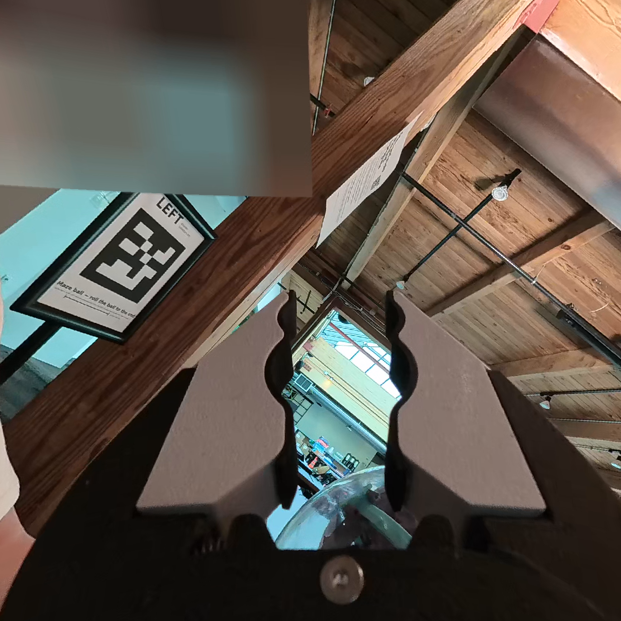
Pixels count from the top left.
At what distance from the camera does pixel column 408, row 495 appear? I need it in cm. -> Roughly 6.9 centimeters from the viewpoint.
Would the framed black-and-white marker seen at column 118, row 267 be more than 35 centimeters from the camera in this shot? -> yes
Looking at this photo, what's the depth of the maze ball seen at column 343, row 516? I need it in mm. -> 209 millimeters or so.
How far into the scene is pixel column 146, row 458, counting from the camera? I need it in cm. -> Its depth is about 7.2 centimeters.
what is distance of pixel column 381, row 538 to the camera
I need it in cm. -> It's about 19.6 centimeters away.
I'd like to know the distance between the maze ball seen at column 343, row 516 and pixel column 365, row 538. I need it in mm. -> Around 17 millimeters, point to point.
